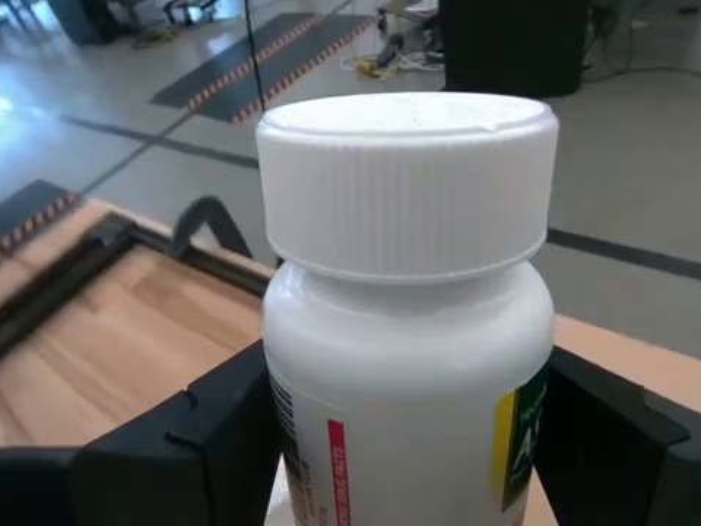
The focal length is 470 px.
Depth of the white medicine bottle near (405, 306) from the viewer in m?
~0.068 m

Estimate the distance between the camera and the spot at pixel (666, 268). (in m)
~1.443 m

I need to know which is nearer the camera, the spot at pixel (251, 199) or the spot at pixel (295, 311).
the spot at pixel (295, 311)

Find the real distance, not the image one, between the white medicine bottle near (405, 306) and the spot at pixel (666, 268). (in m)
~1.686 m

